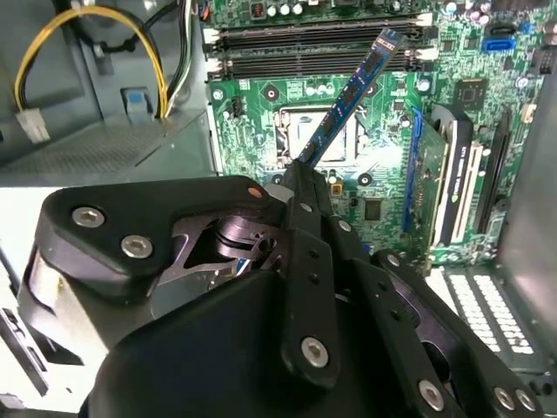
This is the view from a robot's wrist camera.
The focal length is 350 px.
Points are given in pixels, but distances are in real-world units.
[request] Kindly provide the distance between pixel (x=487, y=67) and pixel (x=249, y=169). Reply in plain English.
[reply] It comes to 19.5 centimeters.
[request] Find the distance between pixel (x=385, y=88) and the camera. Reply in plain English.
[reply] 25.6 centimeters from the camera.
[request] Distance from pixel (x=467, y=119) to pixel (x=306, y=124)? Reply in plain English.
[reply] I'd say 11.6 centimeters.
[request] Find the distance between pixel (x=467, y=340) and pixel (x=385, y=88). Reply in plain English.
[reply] Close to 20.7 centimeters.
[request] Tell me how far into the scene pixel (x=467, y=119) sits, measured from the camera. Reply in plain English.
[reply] I'd estimate 20.0 centimeters.
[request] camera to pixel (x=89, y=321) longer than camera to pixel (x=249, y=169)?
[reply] no
